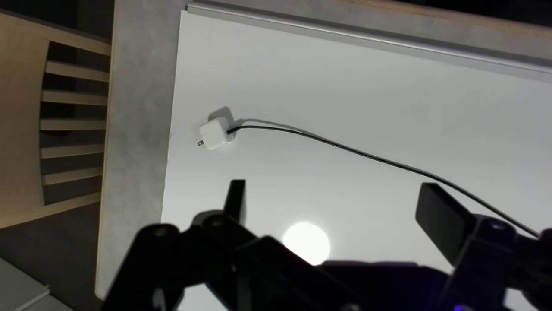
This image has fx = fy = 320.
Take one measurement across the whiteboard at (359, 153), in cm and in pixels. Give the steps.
True span ≈ 32.4 cm
Opposite edges: (339, 258), (379, 50)
Apparent span = √((379 - 339)² + (258 - 50)²) = 212 px
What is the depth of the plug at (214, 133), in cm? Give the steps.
True span ≈ 5.3 cm
Opposite edges: (201, 139), (229, 127)
Apparent span = √((229 - 201)² + (139 - 127)²) = 30 px
Distance = focal length × true span / apparent span = 320 × 5.3 / 30 = 56.5 cm
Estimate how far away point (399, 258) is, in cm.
48.4
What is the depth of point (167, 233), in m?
0.105
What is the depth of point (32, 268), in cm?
213.8
